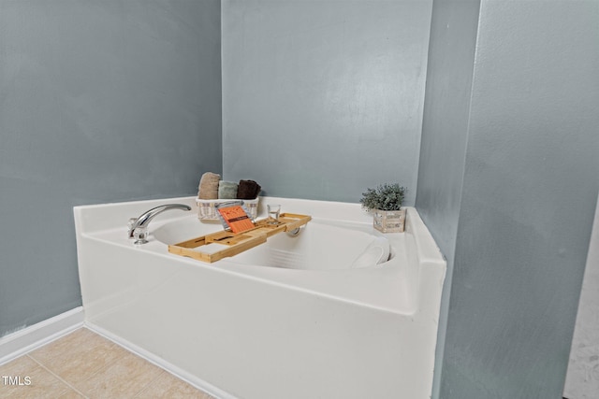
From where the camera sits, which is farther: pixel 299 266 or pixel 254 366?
pixel 299 266

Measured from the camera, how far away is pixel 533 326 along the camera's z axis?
372 millimetres

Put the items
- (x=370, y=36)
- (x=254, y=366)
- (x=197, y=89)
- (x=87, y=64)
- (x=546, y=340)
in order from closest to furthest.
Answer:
(x=546, y=340), (x=254, y=366), (x=87, y=64), (x=370, y=36), (x=197, y=89)

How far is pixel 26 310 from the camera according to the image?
865 mm

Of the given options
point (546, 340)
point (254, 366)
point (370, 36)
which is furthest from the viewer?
point (370, 36)

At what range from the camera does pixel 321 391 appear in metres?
0.53

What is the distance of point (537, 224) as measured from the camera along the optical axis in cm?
36

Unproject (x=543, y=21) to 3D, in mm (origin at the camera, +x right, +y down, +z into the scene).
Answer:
(338, -247, 337)

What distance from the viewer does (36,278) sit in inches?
34.8

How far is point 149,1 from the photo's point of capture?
113cm

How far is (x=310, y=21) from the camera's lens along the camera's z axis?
127 cm

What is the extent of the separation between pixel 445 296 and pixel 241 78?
1542mm

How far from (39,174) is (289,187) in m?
1.02

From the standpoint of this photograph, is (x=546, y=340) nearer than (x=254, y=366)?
Yes

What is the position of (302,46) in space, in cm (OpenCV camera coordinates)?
(2, -82, 131)

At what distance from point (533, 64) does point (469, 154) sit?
0.47ft

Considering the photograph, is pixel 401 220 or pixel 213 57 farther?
pixel 213 57

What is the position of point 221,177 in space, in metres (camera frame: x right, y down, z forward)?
(-0.52, -0.15, 1.61)

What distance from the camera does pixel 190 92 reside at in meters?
1.37

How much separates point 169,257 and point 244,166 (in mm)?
898

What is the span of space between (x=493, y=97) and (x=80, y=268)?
1.39 meters

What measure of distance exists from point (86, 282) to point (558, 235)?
1.40 meters

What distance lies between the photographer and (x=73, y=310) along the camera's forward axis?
3.22ft
